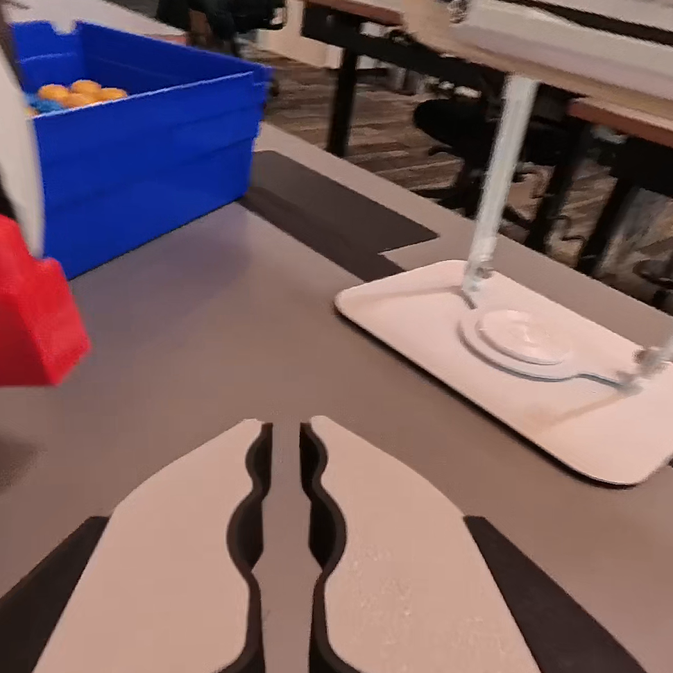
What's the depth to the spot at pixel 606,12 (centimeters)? Around 31.8 cm
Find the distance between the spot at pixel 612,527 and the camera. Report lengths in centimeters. Around 26.7 cm
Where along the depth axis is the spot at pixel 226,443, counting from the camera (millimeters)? Around 111 mm
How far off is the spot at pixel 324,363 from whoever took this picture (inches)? Around 13.7 in
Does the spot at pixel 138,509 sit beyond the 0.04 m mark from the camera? Yes
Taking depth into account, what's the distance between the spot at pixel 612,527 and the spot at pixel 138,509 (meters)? Around 0.253 m
